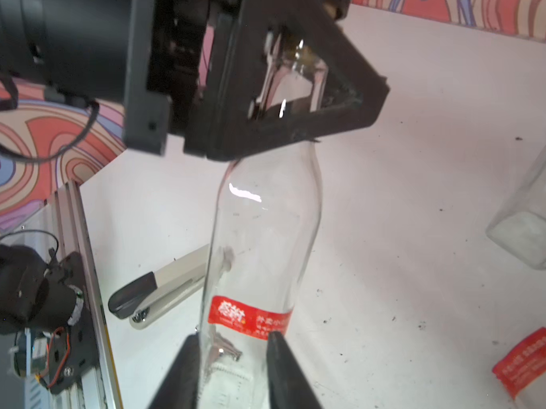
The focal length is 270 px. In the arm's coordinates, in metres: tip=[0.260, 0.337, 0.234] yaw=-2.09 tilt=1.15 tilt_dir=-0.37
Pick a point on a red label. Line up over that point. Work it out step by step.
Red label: pixel (542, 349)
Where the gripper would land: (310, 393)
Gap right in the picture ≈ 0.193 m
Gap up in the picture ≈ 0.026 m
Picture right, in the arm's axes = (cos(yaw), sin(yaw)) = (cos(-2.09), sin(-2.09)) = (-0.496, -0.868)
Picture up, in the arm's axes = (-sin(yaw), cos(yaw)) = (0.868, -0.496)
Move = gap right * picture right + gap up * picture up = 0.193 * (-0.496, -0.868) + 0.026 * (0.868, -0.496) = (-0.073, -0.180) m
Goal = tip + move = (0.260, 0.337) + (-0.073, -0.180) = (0.187, 0.157) m
Length of the move = sqrt((-0.073)^2 + (-0.180)^2) = 0.194 m
Lined up before the move (within 0.02 m)? 0.194 >= 0.02, so no
